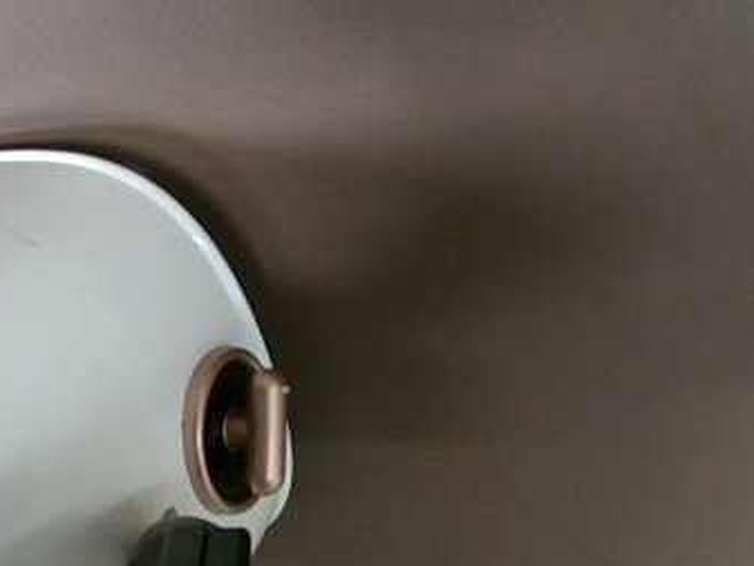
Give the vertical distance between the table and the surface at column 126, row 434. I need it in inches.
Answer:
~2.9 in
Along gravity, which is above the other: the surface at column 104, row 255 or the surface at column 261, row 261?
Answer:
The surface at column 104, row 255
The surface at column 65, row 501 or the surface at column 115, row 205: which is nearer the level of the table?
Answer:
The surface at column 115, row 205
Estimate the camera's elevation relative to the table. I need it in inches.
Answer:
~7.3 in
